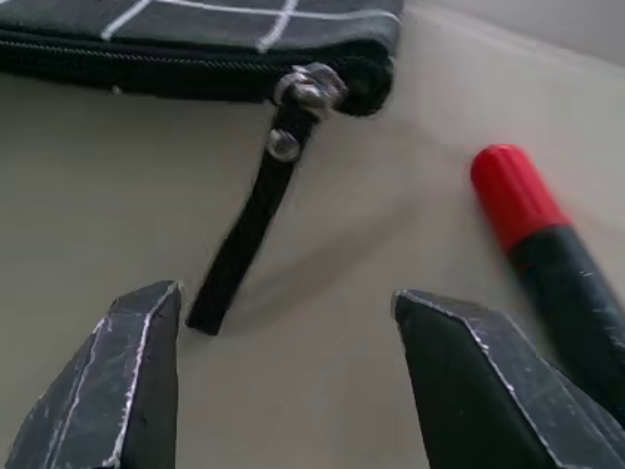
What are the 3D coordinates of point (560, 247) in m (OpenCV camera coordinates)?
(0.062, 0.003, 0.155)

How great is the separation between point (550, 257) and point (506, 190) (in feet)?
0.077

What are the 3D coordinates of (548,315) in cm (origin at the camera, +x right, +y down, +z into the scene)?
(5.7, 2.0, 14.9)

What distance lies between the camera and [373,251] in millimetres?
169

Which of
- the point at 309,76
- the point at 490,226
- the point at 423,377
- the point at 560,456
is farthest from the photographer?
the point at 490,226

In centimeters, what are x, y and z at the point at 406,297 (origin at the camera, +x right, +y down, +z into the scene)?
(1.5, 1.0, 10.0)

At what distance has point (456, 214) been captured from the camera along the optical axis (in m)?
0.176

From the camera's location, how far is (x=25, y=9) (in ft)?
0.528

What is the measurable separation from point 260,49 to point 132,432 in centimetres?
9.7

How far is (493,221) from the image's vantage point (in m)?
0.171

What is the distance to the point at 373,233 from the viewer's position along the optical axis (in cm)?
17.2

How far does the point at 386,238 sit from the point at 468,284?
0.025m

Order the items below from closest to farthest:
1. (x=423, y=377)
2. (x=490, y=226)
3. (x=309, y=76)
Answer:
(x=423, y=377)
(x=309, y=76)
(x=490, y=226)

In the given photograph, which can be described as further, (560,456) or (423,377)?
(423,377)

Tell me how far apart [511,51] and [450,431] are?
168 mm

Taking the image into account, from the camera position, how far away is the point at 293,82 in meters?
0.127

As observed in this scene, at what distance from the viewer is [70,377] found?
64 millimetres

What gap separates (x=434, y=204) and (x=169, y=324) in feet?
0.371

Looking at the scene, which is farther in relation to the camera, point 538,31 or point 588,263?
point 538,31

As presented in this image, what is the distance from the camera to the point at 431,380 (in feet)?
0.286

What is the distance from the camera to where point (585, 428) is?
6.5 centimetres

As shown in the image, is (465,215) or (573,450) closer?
(573,450)
